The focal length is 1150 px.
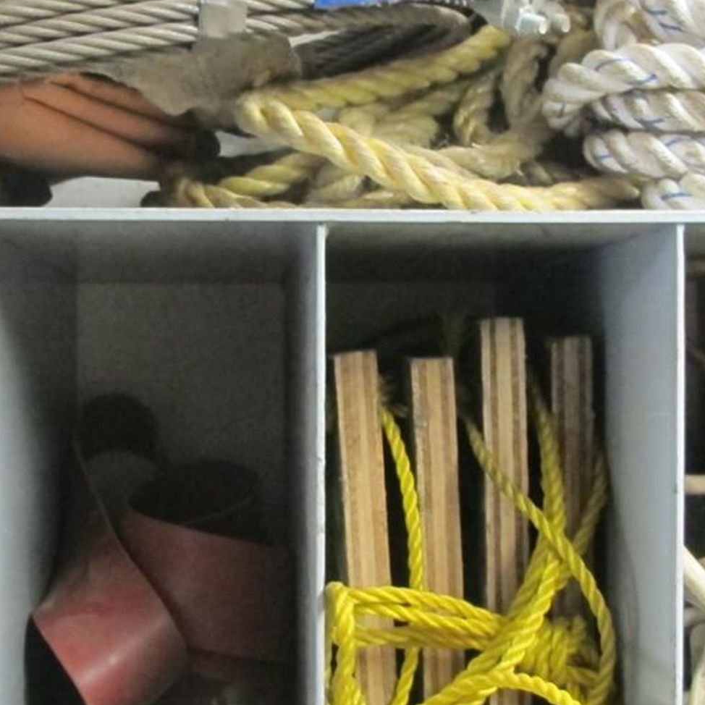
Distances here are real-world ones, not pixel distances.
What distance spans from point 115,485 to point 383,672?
438mm

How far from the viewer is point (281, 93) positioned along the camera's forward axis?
2.77ft

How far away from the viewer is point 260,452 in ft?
3.89

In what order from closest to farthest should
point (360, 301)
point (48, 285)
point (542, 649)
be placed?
point (542, 649) < point (48, 285) < point (360, 301)

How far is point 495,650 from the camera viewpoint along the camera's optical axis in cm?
81

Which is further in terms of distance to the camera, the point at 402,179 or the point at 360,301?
the point at 360,301

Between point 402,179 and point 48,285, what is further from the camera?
point 48,285

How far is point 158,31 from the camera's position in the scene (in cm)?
71

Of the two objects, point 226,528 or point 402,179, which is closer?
point 402,179

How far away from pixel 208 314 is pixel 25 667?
41cm

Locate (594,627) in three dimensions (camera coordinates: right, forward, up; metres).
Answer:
(0.18, 0.86, -0.20)

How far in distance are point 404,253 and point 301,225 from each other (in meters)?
0.20

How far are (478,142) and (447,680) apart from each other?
41cm

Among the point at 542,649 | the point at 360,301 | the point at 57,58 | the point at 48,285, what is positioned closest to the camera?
the point at 57,58

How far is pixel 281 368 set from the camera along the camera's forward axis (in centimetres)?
118

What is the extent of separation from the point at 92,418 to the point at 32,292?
240mm

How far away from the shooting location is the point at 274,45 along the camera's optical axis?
82 cm

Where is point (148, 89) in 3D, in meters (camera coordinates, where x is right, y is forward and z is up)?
(-0.14, 0.80, 0.19)

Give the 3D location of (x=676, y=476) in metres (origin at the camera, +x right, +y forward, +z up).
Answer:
(0.21, 0.77, -0.08)

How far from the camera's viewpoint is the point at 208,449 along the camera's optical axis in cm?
118

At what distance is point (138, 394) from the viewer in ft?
3.85

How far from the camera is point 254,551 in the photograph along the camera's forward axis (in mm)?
975

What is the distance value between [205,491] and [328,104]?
1.47 ft
